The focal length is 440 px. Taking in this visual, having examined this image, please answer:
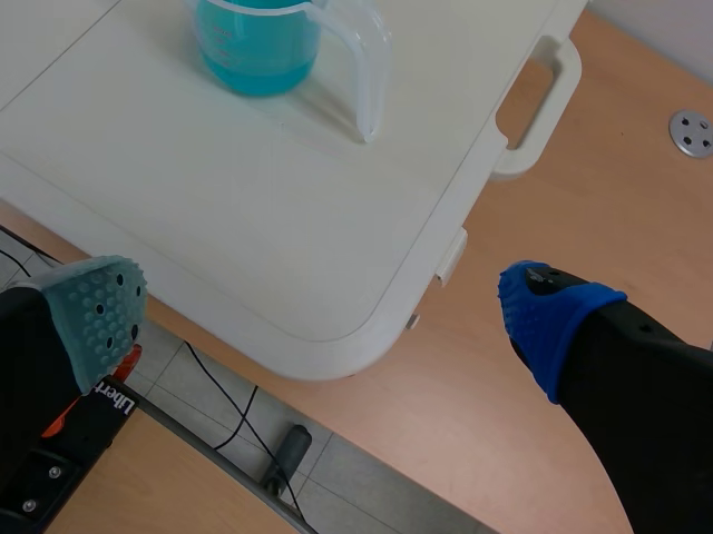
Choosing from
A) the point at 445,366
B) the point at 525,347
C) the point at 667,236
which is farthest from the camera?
the point at 667,236

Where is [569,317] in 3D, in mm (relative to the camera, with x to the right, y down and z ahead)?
(42, 11, 88)

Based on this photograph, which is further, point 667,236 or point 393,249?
point 667,236

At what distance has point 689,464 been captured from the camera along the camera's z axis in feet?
0.208

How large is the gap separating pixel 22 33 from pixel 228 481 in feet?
1.362

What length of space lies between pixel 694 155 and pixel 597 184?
0.185m

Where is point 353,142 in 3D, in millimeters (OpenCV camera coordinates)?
(-6, -82, 294)

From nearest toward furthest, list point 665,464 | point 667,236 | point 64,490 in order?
point 665,464 < point 64,490 < point 667,236

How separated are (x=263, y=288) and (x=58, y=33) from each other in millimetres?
210

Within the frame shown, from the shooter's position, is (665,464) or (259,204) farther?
(259,204)

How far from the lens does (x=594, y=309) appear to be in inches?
3.30

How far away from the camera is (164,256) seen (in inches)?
10.06

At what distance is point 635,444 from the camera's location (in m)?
0.074

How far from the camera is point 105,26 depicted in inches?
11.03

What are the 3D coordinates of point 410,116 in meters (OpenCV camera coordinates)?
(0.033, -0.105, 0.307)

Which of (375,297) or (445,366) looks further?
(445,366)

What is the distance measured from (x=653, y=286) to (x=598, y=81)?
31.3 cm

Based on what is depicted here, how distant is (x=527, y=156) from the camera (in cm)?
33.9

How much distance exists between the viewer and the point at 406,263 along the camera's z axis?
28.2 cm

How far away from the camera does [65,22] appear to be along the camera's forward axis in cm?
27.6

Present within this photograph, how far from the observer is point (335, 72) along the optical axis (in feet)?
0.994

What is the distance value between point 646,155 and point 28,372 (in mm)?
754

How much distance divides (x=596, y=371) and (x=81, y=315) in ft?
0.342
